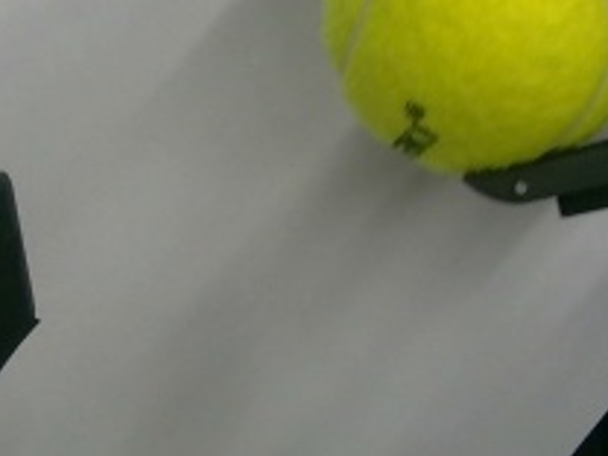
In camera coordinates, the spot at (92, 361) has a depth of 0.198 meters.
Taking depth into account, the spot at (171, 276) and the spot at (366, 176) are 0.069 meters apart.
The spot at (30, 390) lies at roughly 0.197 meters from the camera.
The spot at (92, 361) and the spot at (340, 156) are 0.100 meters apart.
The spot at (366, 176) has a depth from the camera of 0.200 meters.
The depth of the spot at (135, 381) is 0.199 meters.
